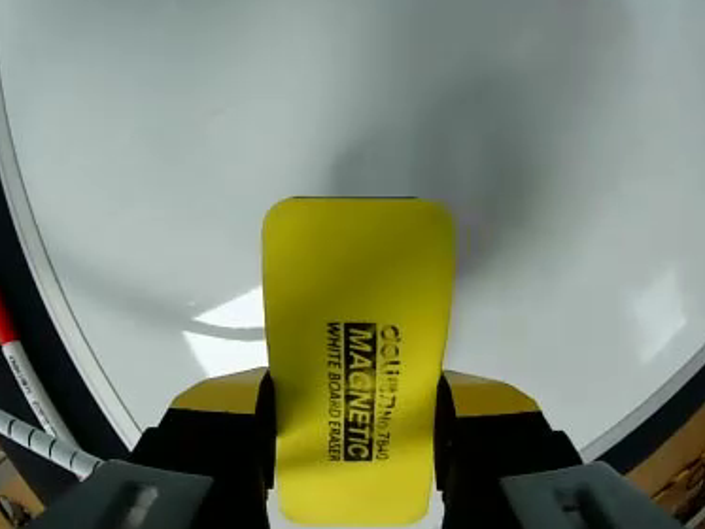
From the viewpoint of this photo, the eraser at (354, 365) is 10 centimetres away.
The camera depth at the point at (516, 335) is 18 centimetres.
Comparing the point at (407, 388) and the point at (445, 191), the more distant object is the point at (445, 191).
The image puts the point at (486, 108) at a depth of 16 centimetres.
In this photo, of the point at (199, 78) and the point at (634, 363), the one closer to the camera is the point at (199, 78).
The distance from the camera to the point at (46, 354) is 18 centimetres.
